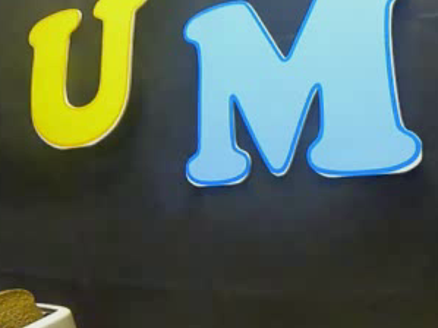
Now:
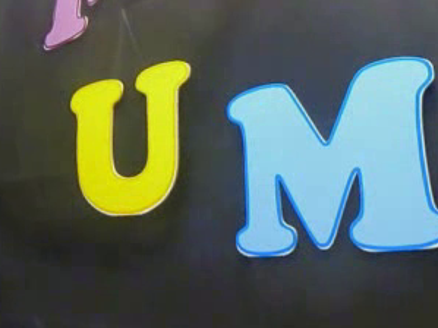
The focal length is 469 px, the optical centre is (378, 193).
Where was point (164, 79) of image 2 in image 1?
[122, 4]
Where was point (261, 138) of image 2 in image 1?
[217, 56]
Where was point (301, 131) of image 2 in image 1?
[259, 47]
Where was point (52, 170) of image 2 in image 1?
[6, 106]
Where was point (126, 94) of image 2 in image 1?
[83, 21]
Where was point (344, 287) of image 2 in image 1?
[300, 220]
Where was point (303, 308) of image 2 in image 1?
[255, 245]
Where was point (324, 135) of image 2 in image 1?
[284, 50]
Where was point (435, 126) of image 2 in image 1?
[406, 39]
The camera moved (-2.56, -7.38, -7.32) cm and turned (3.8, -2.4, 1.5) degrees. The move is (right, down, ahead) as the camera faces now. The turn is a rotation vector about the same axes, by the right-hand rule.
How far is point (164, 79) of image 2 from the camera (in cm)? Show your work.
Match in image 1: (122, 4)
Lens distortion: too large to triangulate
Depth by eye ≈ 77.3 cm
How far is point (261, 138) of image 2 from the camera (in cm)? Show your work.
Match in image 1: (217, 56)
Lens distortion: too large to triangulate
Depth by eye ≈ 71.9 cm
